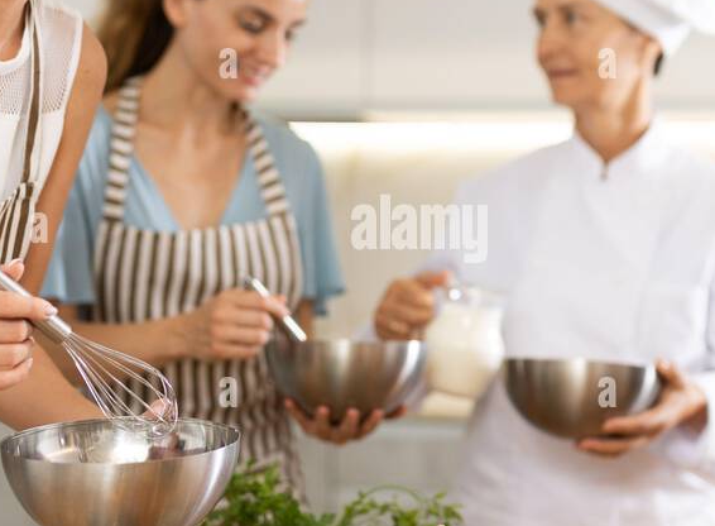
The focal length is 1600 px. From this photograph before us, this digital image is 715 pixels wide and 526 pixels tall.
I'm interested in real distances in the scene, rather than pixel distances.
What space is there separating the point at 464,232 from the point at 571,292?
0.79 feet

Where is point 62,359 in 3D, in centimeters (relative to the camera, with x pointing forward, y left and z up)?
(201, 37, -12)

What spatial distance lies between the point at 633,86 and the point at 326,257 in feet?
1.92

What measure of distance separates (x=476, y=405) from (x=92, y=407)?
824mm

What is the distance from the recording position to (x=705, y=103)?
3440 mm

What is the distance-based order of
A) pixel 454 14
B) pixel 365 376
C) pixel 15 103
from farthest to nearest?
pixel 454 14, pixel 365 376, pixel 15 103

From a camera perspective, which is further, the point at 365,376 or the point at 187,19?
the point at 187,19

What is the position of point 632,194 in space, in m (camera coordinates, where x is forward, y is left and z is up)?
(2.51, -0.43, 0.11)

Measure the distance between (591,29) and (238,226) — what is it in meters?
0.63

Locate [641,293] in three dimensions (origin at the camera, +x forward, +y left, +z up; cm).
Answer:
(243, -43, -5)

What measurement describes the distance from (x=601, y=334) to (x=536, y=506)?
0.93ft

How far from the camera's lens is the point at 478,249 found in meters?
2.60

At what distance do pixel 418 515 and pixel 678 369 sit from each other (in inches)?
24.4

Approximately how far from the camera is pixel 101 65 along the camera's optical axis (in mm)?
1946

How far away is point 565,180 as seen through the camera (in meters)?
2.57

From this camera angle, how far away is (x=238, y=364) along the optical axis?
8.03ft

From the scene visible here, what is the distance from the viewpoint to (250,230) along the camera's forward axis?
8.37 ft

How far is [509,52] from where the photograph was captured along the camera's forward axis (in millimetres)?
3558

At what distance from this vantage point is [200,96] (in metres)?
2.60

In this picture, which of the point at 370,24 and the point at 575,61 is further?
the point at 370,24

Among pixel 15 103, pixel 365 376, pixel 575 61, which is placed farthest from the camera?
pixel 575 61

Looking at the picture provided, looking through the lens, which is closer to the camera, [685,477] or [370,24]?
[685,477]

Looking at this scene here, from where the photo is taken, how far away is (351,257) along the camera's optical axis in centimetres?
378
